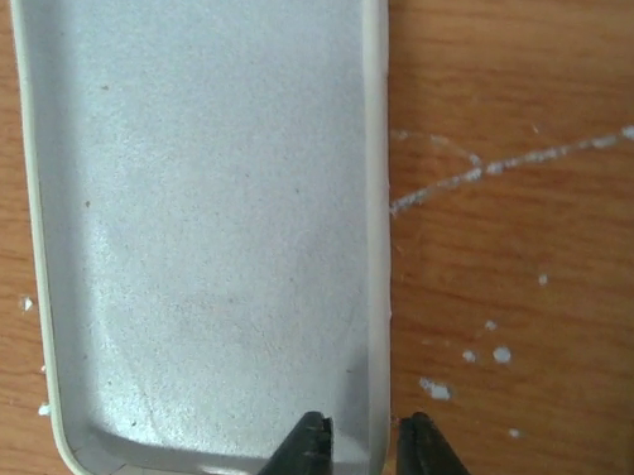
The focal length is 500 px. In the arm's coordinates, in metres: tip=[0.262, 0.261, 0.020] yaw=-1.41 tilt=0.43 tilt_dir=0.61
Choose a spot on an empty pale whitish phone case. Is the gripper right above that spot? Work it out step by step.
Empty pale whitish phone case: pixel (197, 216)
Going straight down, the gripper lands at: (374, 418)
Error right in the image ≈ -0.038 m
Error up in the image ≈ 0.042 m
Image right, in the arm's axes = (cos(yaw), sin(yaw)) = (cos(-1.41), sin(-1.41)) = (0.160, -0.987)
Image up, in the arm's axes = (-sin(yaw), cos(yaw)) = (0.987, 0.160)
Move = error right × image right + error up × image up = -0.038 × (0.160, -0.987) + 0.042 × (0.987, 0.160) = (0.035, 0.044) m
Target = tip + move = (0.262, 0.261) + (0.035, 0.044) = (0.297, 0.305) m
Length of the move = √(0.035² + 0.044²) = 0.056 m
Lined up (within 0.02 m)? 0.056 ≥ 0.02, so no
